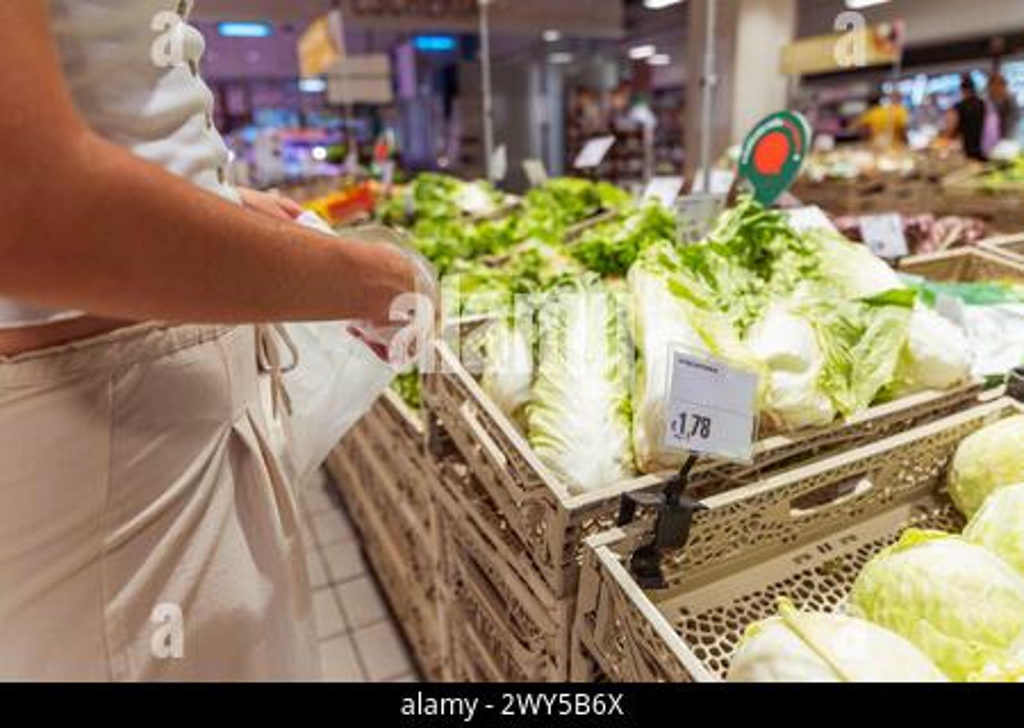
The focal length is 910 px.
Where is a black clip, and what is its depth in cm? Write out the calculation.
Location: (665, 524)
Opposite edges: (640, 585), (690, 456)
Span in the image = sqrt((690 - 640)^2 + (585 - 456)^2) = 138 px
Actual span: about 12.4 cm
Distance = focal length * actual span / span in the image = 910 * 12.4 / 138 = 81.8 cm
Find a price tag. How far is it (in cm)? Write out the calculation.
Location: (711, 408)
Opposite edges: (681, 351), (738, 460)
Span in the image = sqrt((738 - 681)^2 + (460 - 351)^2) = 123 px
Actual span: about 11.0 cm
Distance = focal length * actual span / span in the image = 910 * 11.0 / 123 = 81.4 cm
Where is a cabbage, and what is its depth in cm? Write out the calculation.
Location: (661, 337)
Opposite edges: (658, 472), (674, 251)
Span in the image = sqrt((674 - 658)^2 + (472 - 251)^2) = 222 px
Actual span: about 23.6 cm
Distance = focal length * actual span / span in the image = 910 * 23.6 / 222 = 96.7 cm
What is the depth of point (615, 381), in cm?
99.6
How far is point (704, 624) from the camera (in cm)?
83.9
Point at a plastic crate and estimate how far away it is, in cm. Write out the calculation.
Location: (595, 513)
Opposite edges: (476, 476), (977, 394)
Span in the image = sqrt((977 - 476)^2 + (476 - 394)^2) = 508 px
Actual span: about 51.9 cm
Distance = focal length * actual span / span in the image = 910 * 51.9 / 508 = 93.0 cm
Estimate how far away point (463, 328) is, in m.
1.16
